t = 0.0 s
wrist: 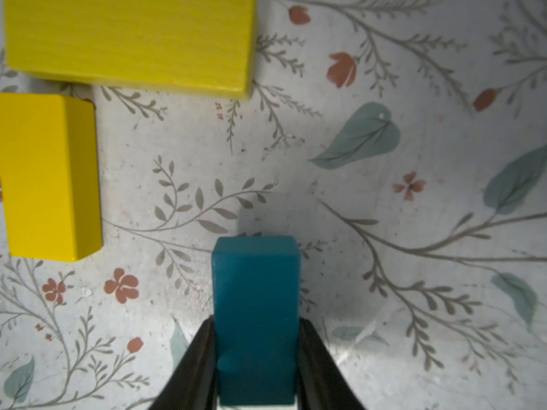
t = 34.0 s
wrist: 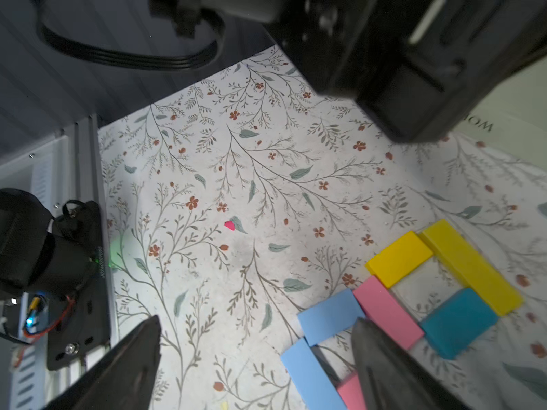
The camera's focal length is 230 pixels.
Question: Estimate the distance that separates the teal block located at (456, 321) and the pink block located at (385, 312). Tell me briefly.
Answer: Roughly 59 millimetres.

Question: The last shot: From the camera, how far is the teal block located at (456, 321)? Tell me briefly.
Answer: 220 millimetres, roughly.

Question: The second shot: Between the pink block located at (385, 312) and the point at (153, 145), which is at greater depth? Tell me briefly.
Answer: Probably the point at (153, 145).

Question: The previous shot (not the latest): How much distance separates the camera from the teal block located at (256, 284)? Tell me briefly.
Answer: 78 millimetres, roughly.

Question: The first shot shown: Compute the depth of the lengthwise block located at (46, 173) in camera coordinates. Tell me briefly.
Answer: The depth is 82 millimetres.

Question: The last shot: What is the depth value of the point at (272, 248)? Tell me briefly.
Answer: 283 millimetres from the camera.

